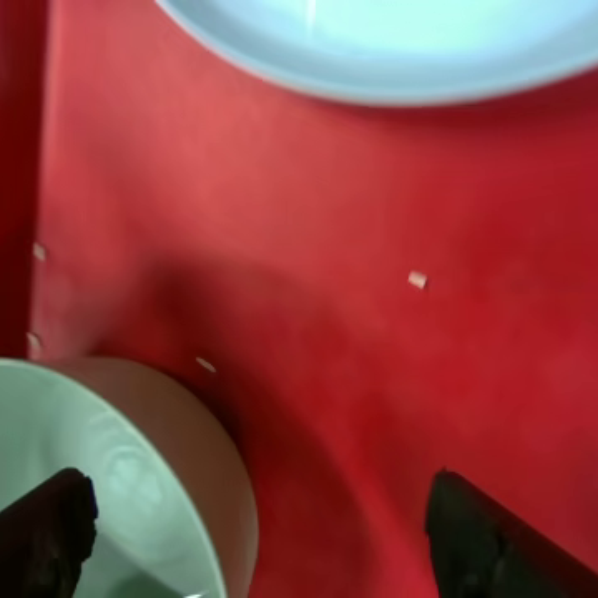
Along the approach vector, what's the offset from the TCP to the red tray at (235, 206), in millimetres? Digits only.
83
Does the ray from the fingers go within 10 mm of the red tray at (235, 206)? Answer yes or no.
no
